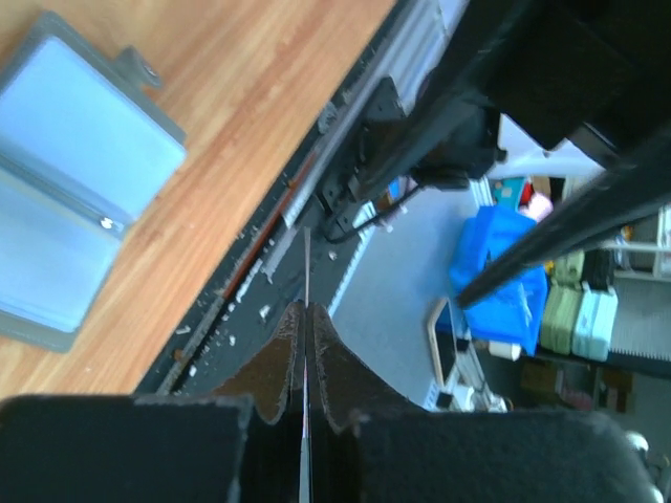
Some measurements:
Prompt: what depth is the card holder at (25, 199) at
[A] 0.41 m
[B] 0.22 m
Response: B

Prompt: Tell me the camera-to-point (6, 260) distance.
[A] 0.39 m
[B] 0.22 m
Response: B

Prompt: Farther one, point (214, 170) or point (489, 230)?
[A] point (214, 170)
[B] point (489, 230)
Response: B

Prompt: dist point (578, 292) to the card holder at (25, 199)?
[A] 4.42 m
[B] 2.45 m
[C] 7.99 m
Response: A

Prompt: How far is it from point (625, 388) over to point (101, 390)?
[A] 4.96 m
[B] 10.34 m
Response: A

